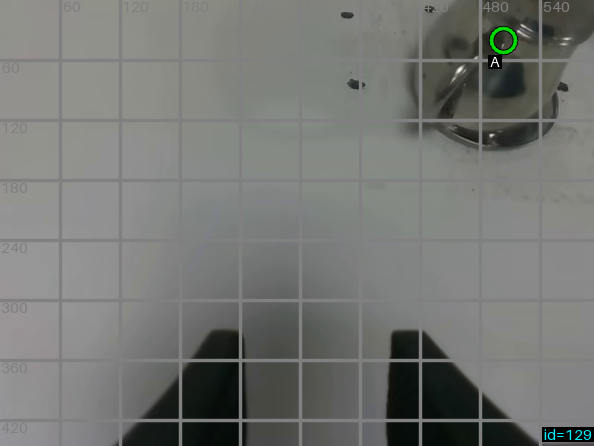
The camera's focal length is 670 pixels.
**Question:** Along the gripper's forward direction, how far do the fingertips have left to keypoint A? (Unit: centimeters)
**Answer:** 26.3

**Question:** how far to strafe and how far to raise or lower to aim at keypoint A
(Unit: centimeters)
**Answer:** 10.6 to the right; 0.7 up

